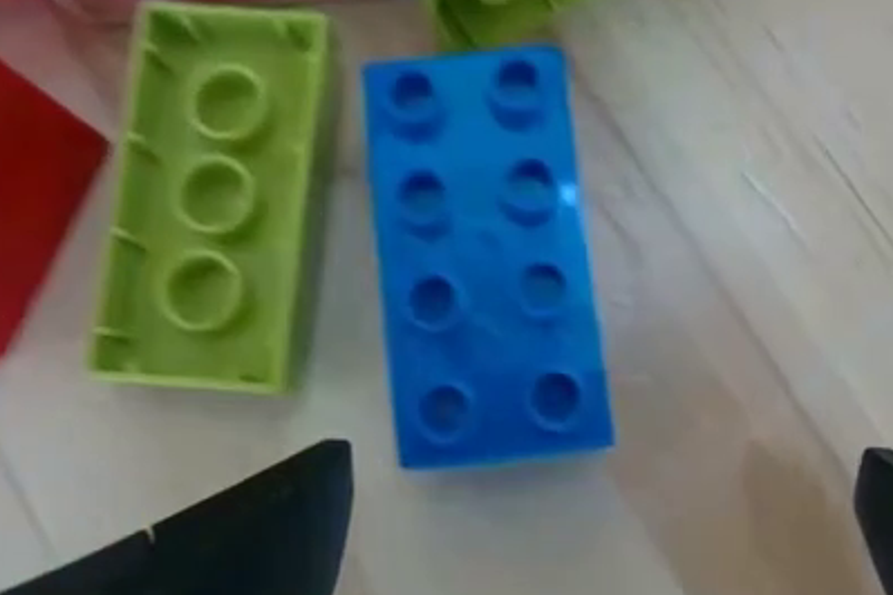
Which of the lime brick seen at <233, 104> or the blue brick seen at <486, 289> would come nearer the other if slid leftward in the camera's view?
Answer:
the blue brick
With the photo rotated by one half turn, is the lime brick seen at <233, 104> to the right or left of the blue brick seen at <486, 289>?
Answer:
right
